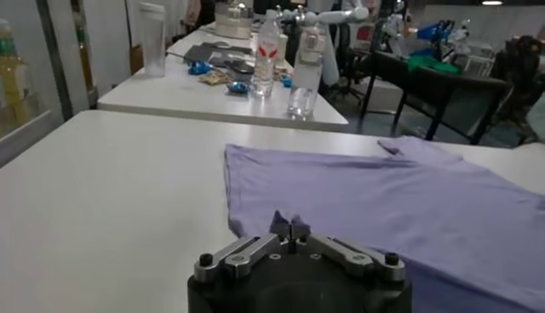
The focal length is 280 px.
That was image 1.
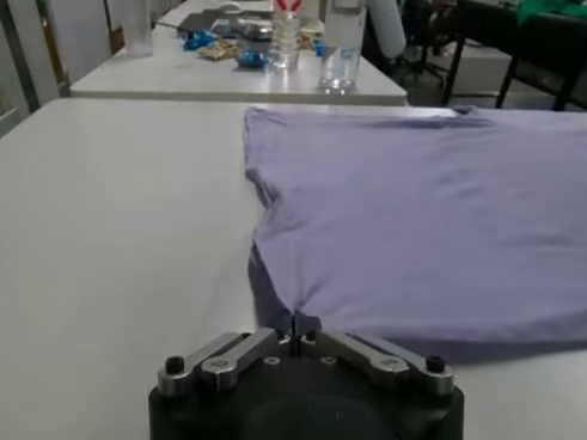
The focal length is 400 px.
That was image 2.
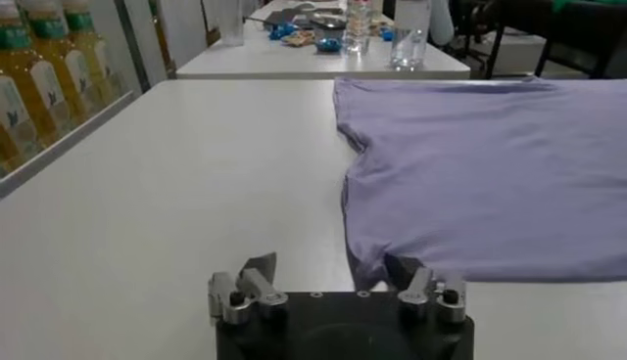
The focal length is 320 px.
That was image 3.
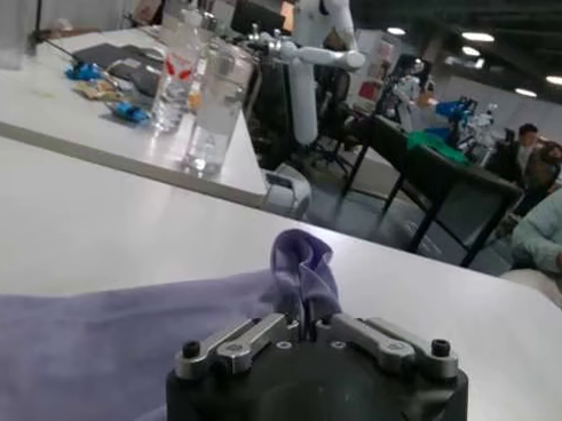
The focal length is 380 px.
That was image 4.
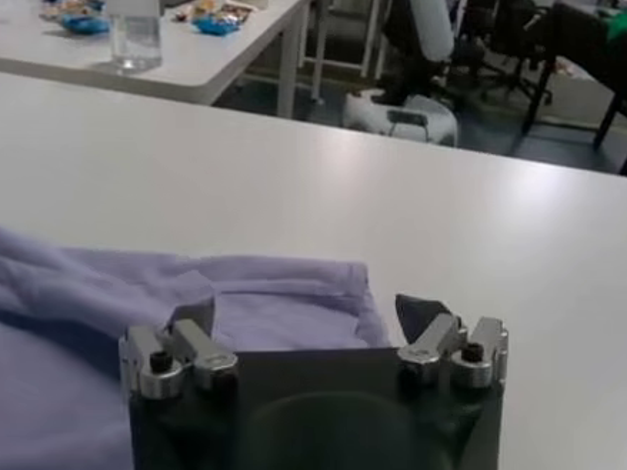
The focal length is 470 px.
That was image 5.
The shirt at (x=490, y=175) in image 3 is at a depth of 32 cm.
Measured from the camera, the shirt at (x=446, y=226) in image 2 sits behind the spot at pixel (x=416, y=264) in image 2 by 5 cm.
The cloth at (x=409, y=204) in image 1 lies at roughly 43 cm from the camera.
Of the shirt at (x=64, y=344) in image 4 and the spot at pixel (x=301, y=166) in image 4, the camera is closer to the shirt at (x=64, y=344) in image 4.
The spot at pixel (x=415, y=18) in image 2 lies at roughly 354 cm from the camera.
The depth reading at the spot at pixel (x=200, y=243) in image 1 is 30 cm.
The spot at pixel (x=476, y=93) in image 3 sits 52 cm from the camera.
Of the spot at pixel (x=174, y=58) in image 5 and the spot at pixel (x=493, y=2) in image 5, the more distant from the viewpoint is the spot at pixel (x=493, y=2) in image 5.
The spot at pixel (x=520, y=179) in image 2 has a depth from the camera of 46 cm.
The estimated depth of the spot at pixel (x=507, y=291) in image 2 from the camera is 30 cm.
